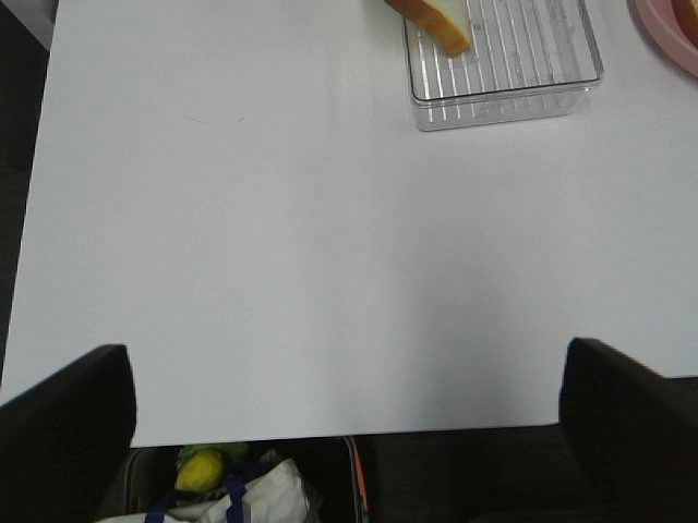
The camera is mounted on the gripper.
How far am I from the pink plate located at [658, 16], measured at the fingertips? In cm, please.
41.5cm
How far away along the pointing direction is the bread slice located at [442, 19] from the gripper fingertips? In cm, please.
33.2cm
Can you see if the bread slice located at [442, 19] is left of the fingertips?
no
